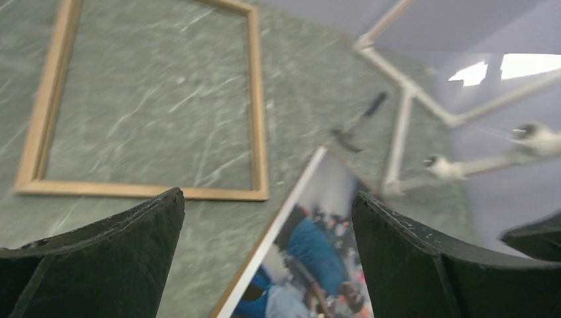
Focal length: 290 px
In the approach direction, what's the distance between the fingertips and the thin brown board at x=32, y=185? Measure in cm. Tell me briefly.
The approach-axis offset between the TCP and the thin brown board at x=32, y=185 is 11.7 centimetres.
right of the claw: the thin brown board at x=32, y=185? Return a boolean.
false
